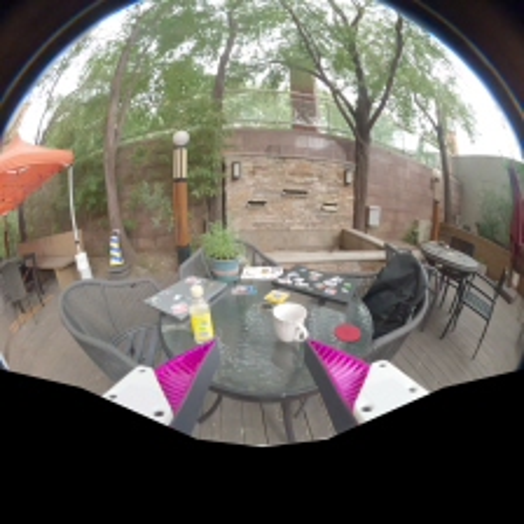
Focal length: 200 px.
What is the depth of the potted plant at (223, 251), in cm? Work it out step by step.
Physical size ≈ 17.1 cm
Opposite edges: (204, 251), (242, 251)
Size in the image = 242 - 204 = 38 px
Distance = focal length × physical size / size in the image = 200 × 17.1 / 38 = 90.0 cm
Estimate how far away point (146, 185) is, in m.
2.611
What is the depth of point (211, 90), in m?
2.298
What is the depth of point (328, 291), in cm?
88.1
